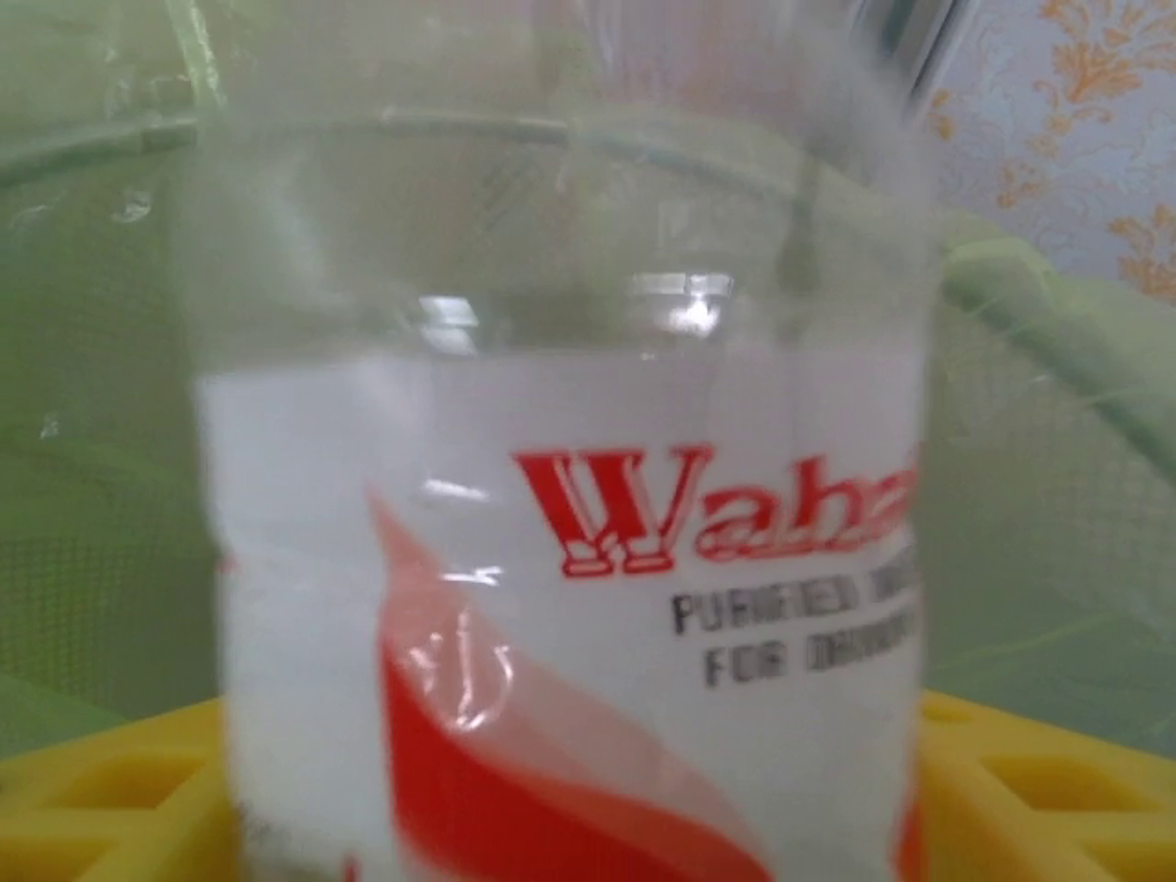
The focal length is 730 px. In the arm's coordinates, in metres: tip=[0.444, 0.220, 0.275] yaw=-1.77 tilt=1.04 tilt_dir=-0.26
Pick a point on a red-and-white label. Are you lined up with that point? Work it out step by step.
Red-and-white label: at (552, 607)
Spot straight below the gripper: (588, 710)
Gap right in the picture ≈ -0.006 m
Gap up in the picture ≈ -0.003 m
Picture right, in the arm's axes = (cos(yaw), sin(yaw)) = (cos(-1.77), sin(-1.77)) = (-0.198, -0.980)
Picture up, in the arm's axes = (-sin(yaw), cos(yaw)) = (0.980, -0.198)
Move = gap right × picture right + gap up × picture up = -0.006 × (-0.198, -0.980) + (-0.003) × (0.980, -0.198) = (-0.002, 0.006) m
Target = tip + move = (0.444, 0.220) + (-0.002, 0.006) = (0.442, 0.226) m
Distance to move = √((-0.002)² + 0.006²) = 0.006 m
Lined up (within 0.02 m)? 0.006 < 0.02, so yes
